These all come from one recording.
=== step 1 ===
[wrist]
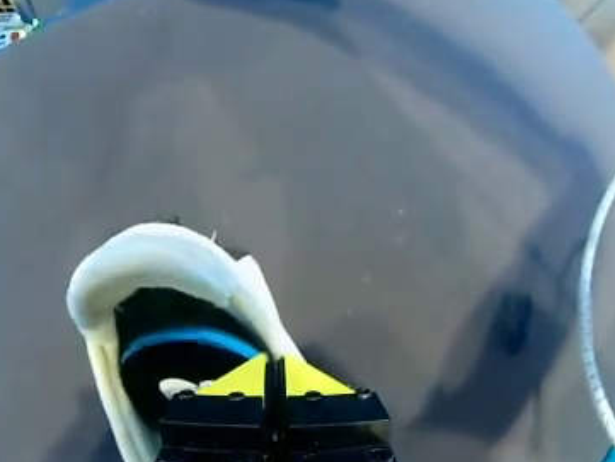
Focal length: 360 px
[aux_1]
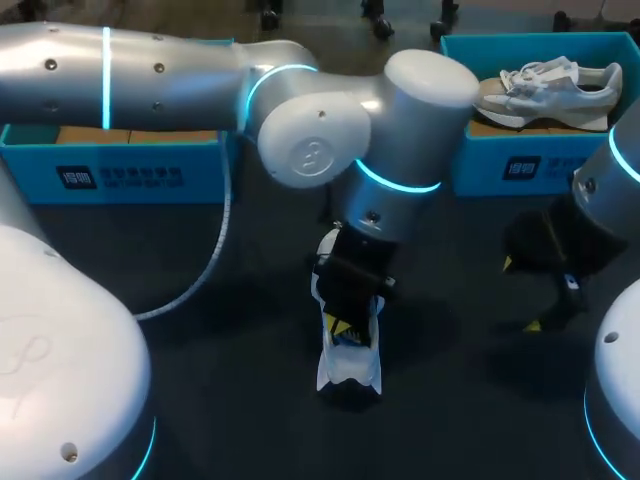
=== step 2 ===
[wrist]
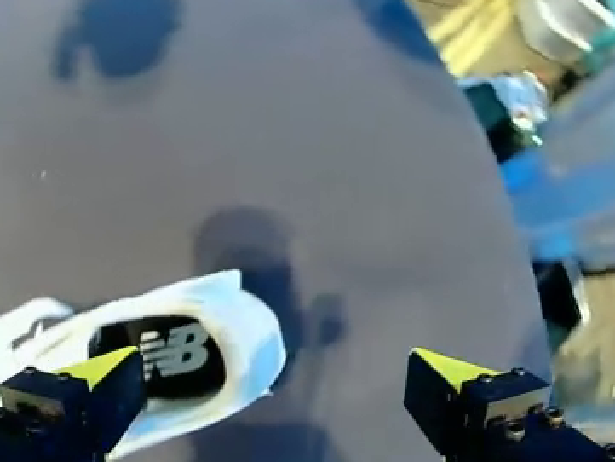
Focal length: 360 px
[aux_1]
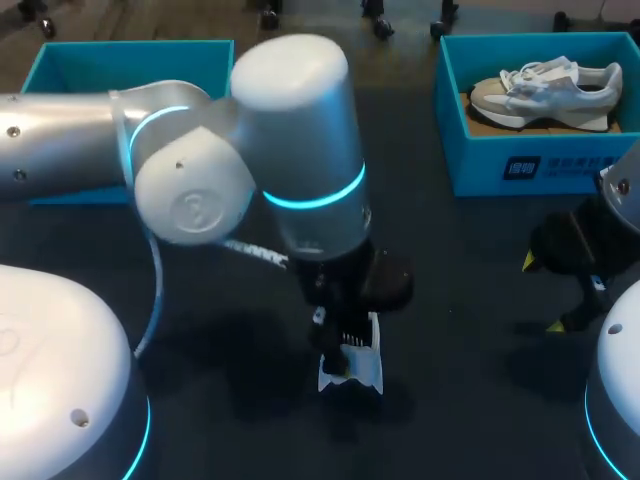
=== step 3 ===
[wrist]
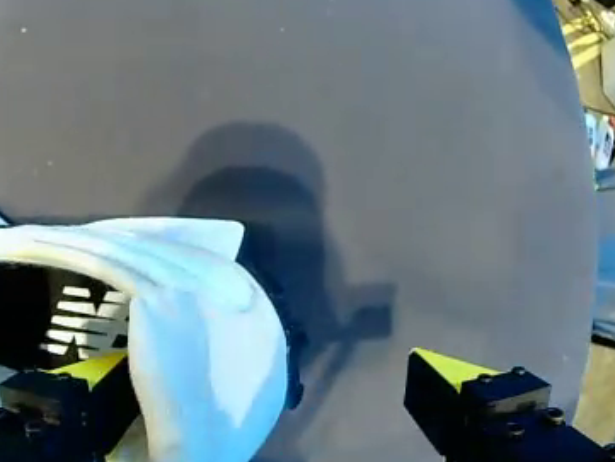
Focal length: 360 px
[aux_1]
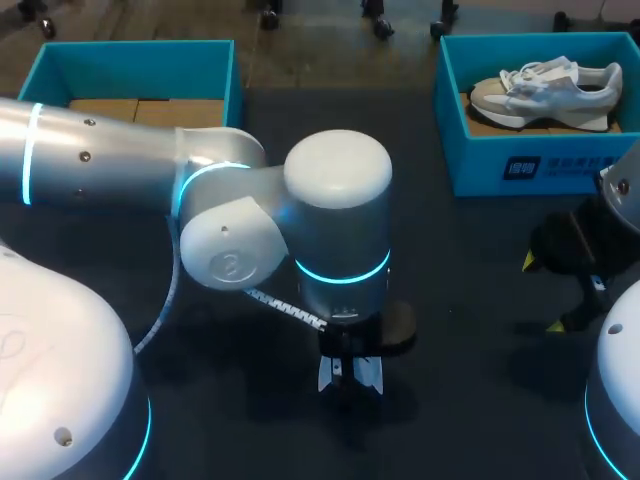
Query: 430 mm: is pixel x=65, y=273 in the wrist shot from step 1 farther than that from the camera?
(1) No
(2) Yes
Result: (1) No
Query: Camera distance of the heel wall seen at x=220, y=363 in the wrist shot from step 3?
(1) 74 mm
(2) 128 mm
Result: (1) 74 mm
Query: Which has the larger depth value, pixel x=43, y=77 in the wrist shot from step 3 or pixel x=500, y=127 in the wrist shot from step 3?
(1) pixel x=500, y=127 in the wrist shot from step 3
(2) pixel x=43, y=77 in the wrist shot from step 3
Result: (1) pixel x=500, y=127 in the wrist shot from step 3
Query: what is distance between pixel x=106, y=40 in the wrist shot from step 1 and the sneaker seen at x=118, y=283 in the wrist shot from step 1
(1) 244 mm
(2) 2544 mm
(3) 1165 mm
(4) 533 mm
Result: (1) 244 mm
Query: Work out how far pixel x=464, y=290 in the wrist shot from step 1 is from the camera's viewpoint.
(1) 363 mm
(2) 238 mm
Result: (2) 238 mm
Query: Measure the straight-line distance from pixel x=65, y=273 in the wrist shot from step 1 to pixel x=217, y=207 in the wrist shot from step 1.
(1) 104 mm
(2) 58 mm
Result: (1) 104 mm
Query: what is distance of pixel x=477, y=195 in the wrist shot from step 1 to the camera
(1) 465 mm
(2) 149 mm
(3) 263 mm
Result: (3) 263 mm
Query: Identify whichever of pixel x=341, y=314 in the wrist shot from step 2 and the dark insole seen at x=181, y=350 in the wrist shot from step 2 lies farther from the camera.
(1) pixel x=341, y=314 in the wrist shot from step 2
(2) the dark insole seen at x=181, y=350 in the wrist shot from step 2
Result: (1) pixel x=341, y=314 in the wrist shot from step 2
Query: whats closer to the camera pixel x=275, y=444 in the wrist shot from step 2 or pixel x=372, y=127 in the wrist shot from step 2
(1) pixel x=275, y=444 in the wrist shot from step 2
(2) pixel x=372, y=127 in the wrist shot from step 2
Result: (1) pixel x=275, y=444 in the wrist shot from step 2
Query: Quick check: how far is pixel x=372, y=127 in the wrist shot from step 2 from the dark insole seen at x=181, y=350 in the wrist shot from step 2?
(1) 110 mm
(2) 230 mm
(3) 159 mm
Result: (2) 230 mm
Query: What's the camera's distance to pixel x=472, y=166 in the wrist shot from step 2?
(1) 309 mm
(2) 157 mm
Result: (1) 309 mm
